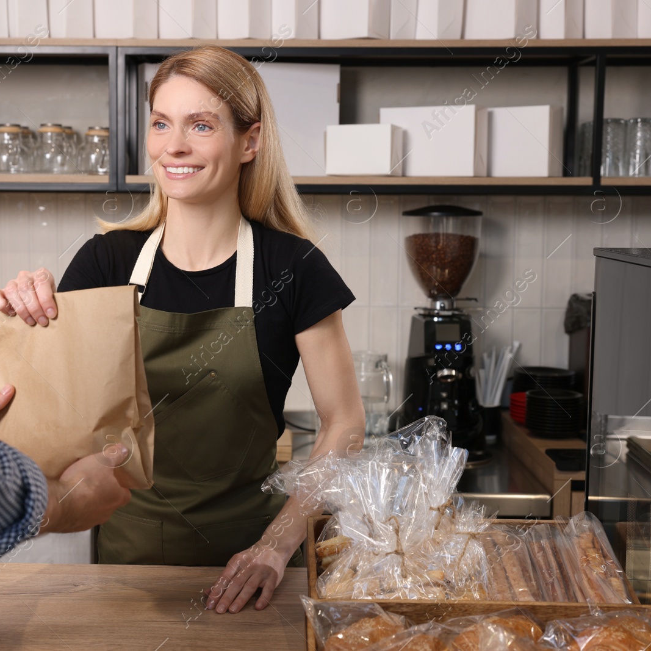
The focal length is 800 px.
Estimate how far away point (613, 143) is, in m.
2.381
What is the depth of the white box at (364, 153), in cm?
232.2
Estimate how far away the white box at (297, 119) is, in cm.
238.3
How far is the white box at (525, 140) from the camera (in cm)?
234.8
